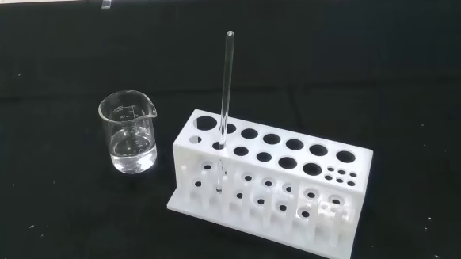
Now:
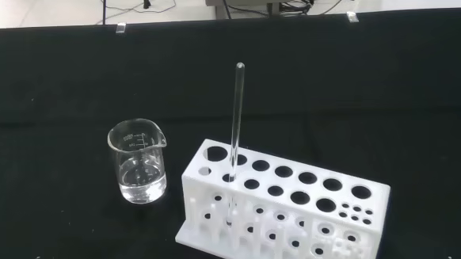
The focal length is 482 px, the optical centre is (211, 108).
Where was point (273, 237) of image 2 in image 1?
[261, 202]
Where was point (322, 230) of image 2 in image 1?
[308, 194]
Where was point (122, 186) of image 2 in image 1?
[113, 157]
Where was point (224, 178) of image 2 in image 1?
[214, 146]
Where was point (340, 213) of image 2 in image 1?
[325, 176]
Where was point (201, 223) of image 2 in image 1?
[192, 191]
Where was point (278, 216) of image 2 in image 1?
[266, 183]
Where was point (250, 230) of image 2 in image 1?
[239, 196]
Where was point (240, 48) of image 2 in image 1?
[226, 22]
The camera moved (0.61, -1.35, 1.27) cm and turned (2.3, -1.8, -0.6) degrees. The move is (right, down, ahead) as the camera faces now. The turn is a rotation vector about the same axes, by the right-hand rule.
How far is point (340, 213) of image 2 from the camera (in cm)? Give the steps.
Match in image 1: (325, 176)
Lens distortion: small
Without the rotation = (325, 176) rotated by (-2.3, 1.8, 0.6) degrees = (341, 198)
Shift in y = 198 - 213 = -15 px
Pixels from centre = 198 - 108 = 90 px
Depth = (focal length × move down - pixels from centre × move ahead) / shift = (482 × (-1.35) - 90 × 1.27) / (-15) = (-650.7 - 114.3) / (-15) = -765 / (-15) = 51.0 cm
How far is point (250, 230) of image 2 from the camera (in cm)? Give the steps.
Match in image 1: (239, 196)
Lens distortion: small
Without the rotation = (239, 196) rotated by (-2.3, 1.8, 0.6) degrees = (253, 217)
Shift in y = 217 - 230 = -13 px
Pixels from centre = 217 - 108 = 109 px
Depth = (focal length × move down - pixels from centre × move ahead) / shift = (482 × (-1.35) - 109 × 1.27) / (-13) = (-650.7 - 138.43) / (-13) = -789.13 / (-13) = 60.7 cm
